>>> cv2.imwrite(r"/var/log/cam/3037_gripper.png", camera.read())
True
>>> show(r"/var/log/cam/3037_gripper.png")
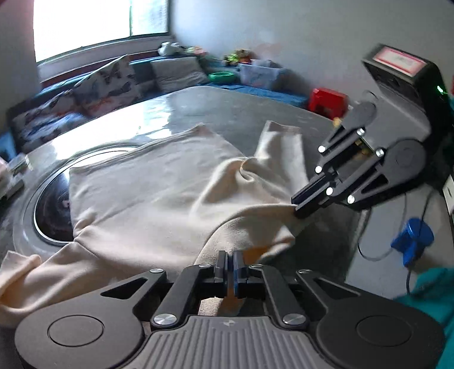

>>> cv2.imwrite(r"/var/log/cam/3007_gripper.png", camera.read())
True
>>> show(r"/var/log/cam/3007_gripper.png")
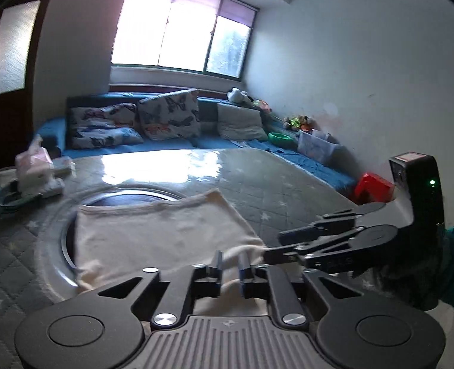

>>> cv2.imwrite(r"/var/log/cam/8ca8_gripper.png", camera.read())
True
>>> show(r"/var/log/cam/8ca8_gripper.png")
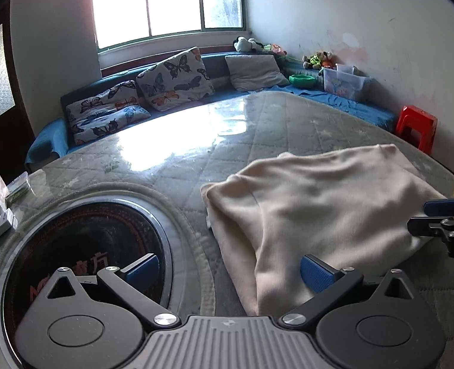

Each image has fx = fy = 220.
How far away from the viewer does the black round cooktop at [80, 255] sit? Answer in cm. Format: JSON {"result_cm": 19.3}
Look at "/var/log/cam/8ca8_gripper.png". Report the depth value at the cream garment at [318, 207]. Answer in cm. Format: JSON {"result_cm": 18.8}
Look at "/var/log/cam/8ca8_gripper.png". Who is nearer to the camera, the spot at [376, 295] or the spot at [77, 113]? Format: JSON {"result": "spot at [376, 295]"}
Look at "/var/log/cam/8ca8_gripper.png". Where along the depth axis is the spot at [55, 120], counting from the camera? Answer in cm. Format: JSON {"result_cm": 134.4}
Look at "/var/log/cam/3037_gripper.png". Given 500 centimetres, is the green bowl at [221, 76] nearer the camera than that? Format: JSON {"result": true}
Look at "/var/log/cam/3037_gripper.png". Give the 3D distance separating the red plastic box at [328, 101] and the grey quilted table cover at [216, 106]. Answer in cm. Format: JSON {"result_cm": 152.5}
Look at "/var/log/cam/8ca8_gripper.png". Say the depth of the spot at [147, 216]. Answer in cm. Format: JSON {"result_cm": 23.5}
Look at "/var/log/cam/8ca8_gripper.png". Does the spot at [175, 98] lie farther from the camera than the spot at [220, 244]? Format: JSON {"result": true}
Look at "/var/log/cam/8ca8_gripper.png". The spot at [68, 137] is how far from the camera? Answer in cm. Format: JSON {"result_cm": 130.6}
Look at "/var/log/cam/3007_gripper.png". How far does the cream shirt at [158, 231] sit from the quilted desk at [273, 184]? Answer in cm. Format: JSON {"result_cm": 36.9}
